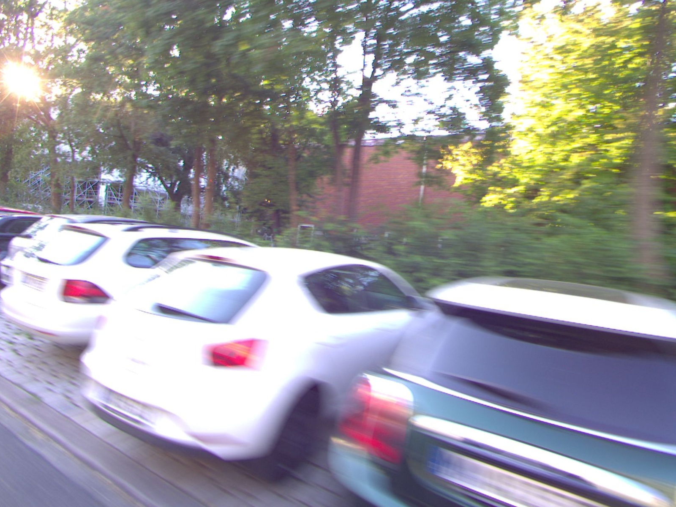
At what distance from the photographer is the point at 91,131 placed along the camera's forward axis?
14.0m

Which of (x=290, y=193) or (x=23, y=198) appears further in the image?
(x=23, y=198)

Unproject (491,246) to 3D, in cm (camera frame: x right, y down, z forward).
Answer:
(217, -10, 577)

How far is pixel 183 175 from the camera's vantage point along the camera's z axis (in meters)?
26.8

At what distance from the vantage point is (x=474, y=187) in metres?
20.1

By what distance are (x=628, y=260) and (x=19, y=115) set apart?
22775 millimetres

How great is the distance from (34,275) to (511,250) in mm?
6132

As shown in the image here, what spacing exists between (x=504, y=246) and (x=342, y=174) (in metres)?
4.19

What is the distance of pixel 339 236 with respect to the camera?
28.6 feet

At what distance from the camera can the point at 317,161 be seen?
35.1ft

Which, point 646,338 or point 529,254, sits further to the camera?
point 529,254

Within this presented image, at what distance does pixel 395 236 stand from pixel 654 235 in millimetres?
4279

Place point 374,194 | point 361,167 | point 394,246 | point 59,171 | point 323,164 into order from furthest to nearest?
point 374,194
point 59,171
point 323,164
point 361,167
point 394,246

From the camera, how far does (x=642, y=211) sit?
471 cm

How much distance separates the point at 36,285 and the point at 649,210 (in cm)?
675

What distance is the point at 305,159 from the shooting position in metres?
10.8

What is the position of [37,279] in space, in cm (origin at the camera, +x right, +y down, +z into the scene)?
(-309, 26, 449)

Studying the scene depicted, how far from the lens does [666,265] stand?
5018mm

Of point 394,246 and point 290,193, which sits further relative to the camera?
point 290,193

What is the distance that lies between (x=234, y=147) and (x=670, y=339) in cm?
1009

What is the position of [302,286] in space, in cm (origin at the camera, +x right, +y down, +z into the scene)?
(-24, 22, 288)

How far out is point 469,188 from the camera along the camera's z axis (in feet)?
68.1

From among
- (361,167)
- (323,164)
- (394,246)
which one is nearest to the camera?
(394,246)
